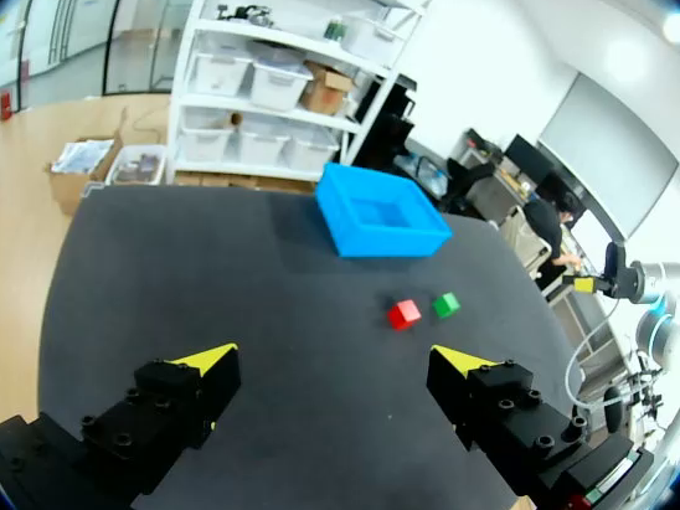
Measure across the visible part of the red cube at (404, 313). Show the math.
Real size ~ 4.4 cm
Edges: (390, 323), (416, 306)
Size in pixels = sqrt((416 - 390)**2 + (323 - 306)**2) = 31 px
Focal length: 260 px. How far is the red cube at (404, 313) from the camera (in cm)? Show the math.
Distance from the camera = focal length * real size / size in pixels = 260 * 4.4 / 31 = 36.9 cm
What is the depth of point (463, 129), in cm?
225.6
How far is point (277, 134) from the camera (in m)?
1.418
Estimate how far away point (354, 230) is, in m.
0.371
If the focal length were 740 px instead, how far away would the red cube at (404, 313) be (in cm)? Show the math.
Distance from the camera = focal length * real size / size in pixels = 740 * 4.4 / 31 = 105.0 cm
